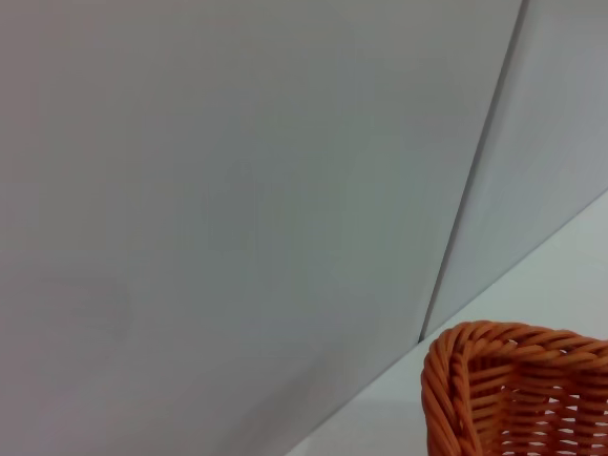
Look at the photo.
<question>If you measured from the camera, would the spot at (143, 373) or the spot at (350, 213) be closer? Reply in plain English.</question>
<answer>That would be the spot at (143, 373).</answer>
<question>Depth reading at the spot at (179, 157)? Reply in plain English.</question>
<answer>Estimated at 15.8 centimetres.</answer>
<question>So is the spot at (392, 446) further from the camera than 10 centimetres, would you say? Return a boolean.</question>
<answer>true</answer>
